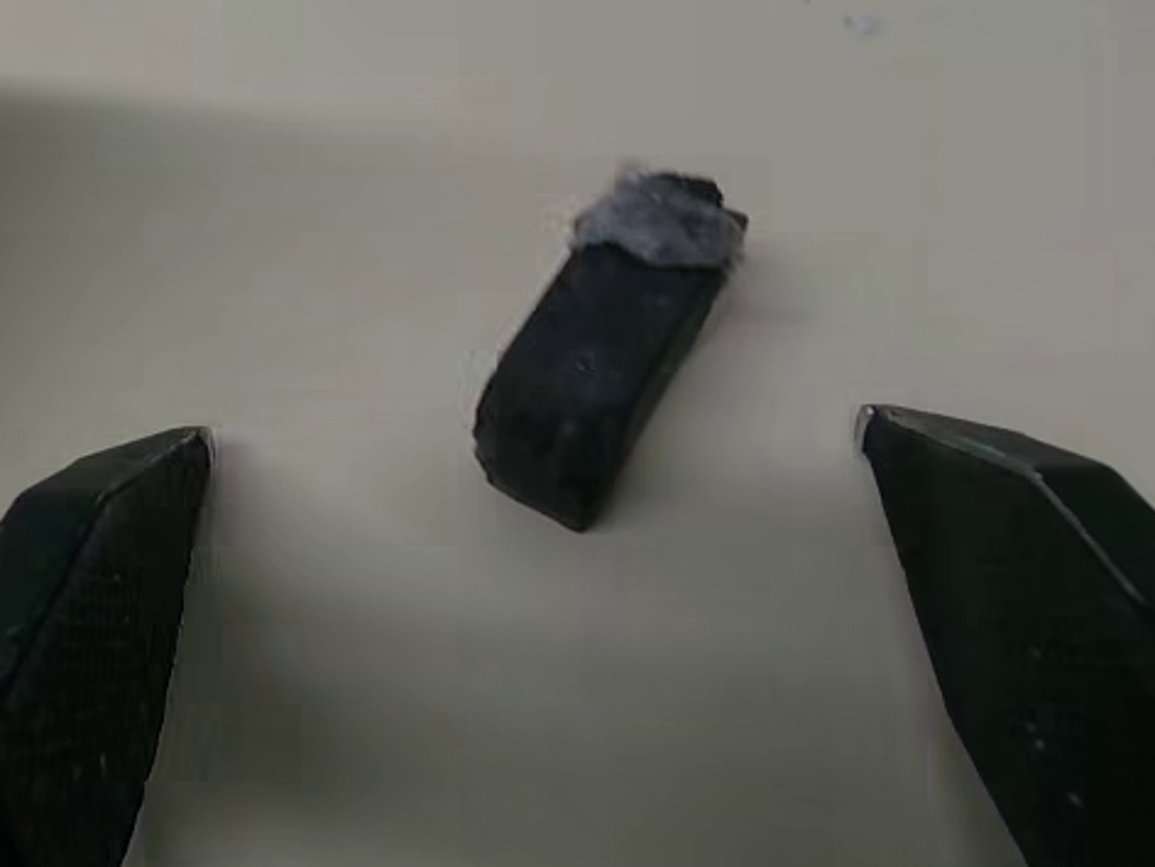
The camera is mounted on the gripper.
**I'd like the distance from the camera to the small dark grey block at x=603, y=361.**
roughly 9.2 cm

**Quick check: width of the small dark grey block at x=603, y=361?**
roughly 1.5 cm

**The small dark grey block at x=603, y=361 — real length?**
roughly 3.9 cm

